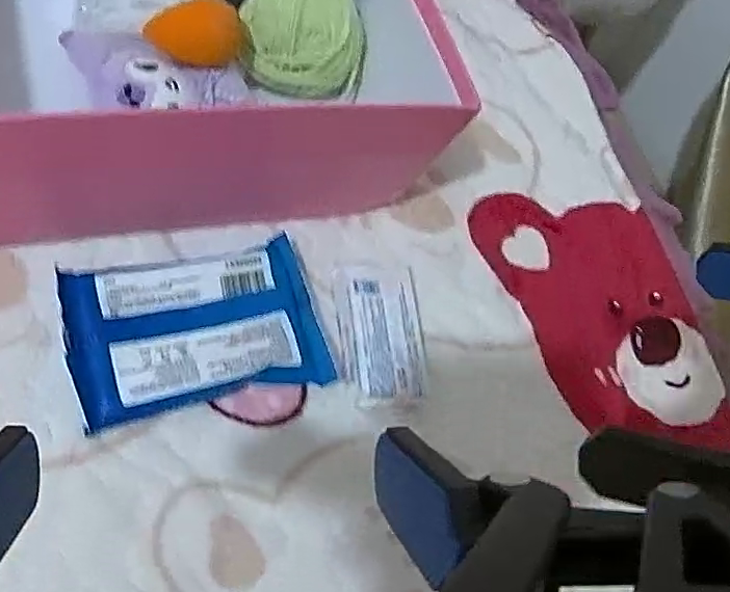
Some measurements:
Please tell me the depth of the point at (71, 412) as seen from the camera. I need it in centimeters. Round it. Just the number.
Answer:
35
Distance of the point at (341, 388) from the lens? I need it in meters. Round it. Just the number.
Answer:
0.42
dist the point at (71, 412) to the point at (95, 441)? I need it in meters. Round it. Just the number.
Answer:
0.02
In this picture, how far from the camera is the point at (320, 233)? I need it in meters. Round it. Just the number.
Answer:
0.45
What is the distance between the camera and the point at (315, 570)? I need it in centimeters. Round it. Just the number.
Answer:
37
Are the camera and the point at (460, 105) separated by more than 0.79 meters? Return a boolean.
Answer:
False
